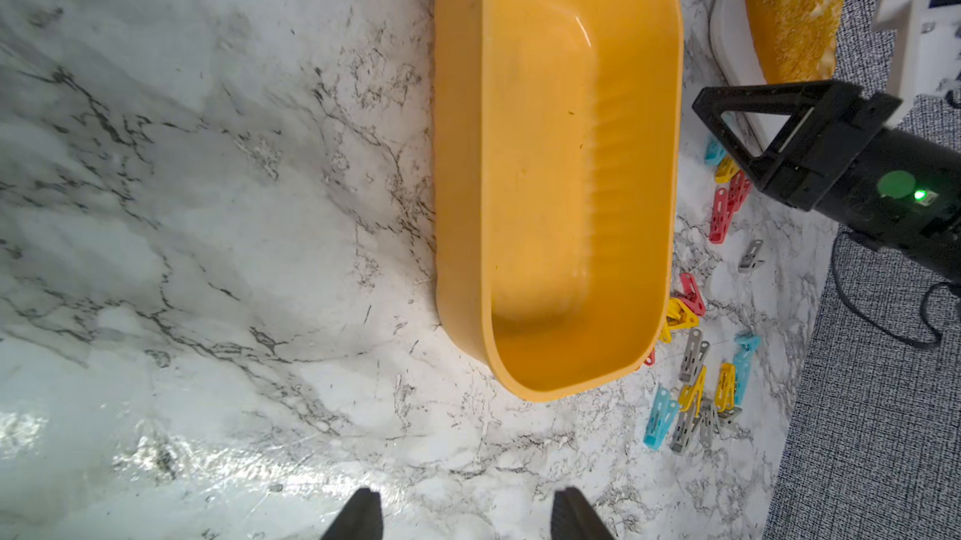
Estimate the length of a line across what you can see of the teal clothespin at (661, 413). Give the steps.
Physical size ≈ 5.4 cm
Edges: (649, 447), (670, 393)
Apparent size = √((670 − 649)² + (447 − 393)²) = 58 px
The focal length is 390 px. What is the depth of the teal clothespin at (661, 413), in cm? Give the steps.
Depth = focal length × physical size / apparent size = 390 × 5.4 / 58 = 36.3 cm
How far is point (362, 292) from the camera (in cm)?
20.9
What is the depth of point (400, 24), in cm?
20.7
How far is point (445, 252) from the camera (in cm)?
21.0
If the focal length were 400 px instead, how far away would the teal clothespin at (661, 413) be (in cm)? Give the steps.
Depth = focal length × physical size / apparent size = 400 × 5.4 / 58 = 37.2 cm
